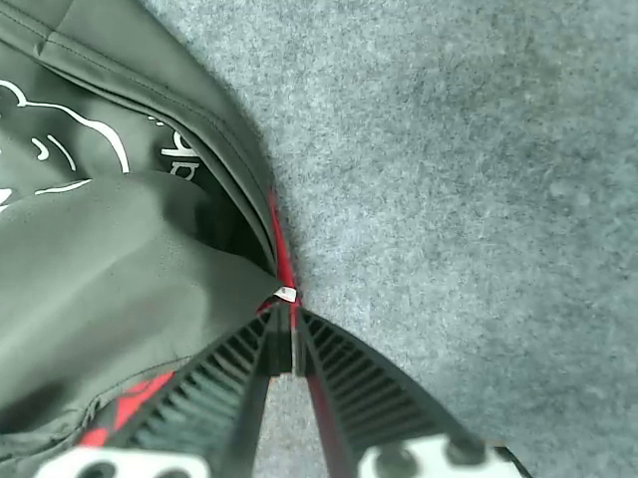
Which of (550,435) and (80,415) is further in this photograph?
(550,435)

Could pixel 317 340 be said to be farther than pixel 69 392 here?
No

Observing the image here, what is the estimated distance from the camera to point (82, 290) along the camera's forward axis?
0.168 meters

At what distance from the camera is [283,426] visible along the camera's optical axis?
25.9cm

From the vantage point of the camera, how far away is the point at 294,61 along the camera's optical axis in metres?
0.228

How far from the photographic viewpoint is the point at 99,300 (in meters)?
0.168

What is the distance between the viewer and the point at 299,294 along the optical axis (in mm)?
246

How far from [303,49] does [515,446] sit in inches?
9.43

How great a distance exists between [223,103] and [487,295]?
0.167m

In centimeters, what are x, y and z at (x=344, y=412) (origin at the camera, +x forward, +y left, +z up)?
(8.8, -0.5, -3.4)

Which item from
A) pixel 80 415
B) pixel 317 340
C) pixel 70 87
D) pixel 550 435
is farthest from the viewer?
pixel 550 435

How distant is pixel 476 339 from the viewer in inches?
9.48

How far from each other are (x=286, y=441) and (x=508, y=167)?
0.193 metres

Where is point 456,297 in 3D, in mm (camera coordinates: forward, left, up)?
(238, -74, -30)

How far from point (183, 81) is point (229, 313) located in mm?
116

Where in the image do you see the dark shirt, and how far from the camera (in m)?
(111, 228), 0.171 m

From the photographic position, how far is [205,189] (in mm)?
209

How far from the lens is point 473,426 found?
248 millimetres
